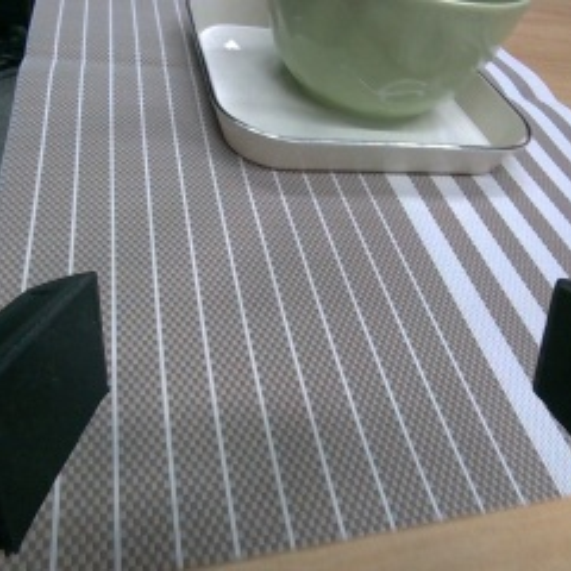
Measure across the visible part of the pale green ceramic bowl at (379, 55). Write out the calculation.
Real size: about 9.2 cm
Edges: (281, 59), (491, 59)
Size in the image = 491 - 281 = 210 px
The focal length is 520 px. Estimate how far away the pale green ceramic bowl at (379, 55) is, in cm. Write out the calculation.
Distance from the camera = focal length * real size / size in the image = 520 * 9.2 / 210 = 22.8 cm
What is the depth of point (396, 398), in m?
0.151
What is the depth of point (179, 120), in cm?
22.8
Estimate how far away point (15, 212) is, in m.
0.174
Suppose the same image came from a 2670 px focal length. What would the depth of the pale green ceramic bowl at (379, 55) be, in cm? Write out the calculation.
Distance from the camera = focal length * real size / size in the image = 2670 * 9.2 / 210 = 117.0 cm
